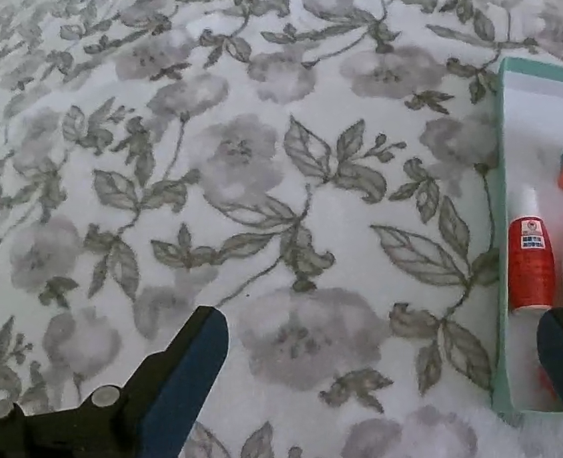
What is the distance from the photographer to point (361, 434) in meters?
0.188

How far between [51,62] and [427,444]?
48.2cm

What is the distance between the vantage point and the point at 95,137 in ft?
1.011

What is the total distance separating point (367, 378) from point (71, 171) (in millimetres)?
264

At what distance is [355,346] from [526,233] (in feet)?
0.365

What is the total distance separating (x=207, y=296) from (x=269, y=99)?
147mm

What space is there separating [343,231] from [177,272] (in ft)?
0.339

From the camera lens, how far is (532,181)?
22.2 cm

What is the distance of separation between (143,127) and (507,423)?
31.3cm

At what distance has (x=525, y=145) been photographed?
0.767 feet

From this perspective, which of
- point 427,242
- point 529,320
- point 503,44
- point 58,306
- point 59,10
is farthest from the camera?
point 59,10

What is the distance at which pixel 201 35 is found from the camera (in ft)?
1.097

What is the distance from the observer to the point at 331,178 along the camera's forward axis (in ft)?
0.831

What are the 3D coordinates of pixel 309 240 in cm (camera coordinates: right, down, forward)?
(1.6, 0.6, 23.9)

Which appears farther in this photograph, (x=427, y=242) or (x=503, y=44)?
(x=503, y=44)

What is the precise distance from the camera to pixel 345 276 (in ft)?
0.741

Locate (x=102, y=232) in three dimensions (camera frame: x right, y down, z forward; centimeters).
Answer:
(-12.6, 0.4, 26.8)

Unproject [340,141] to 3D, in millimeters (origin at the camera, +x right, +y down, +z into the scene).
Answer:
(38, -58, 264)

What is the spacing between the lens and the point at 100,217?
0.897 ft

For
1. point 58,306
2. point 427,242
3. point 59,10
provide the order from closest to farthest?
point 427,242
point 58,306
point 59,10

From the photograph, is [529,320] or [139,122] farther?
[139,122]

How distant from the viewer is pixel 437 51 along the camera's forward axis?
28.2 cm

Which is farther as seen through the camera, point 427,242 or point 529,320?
point 427,242
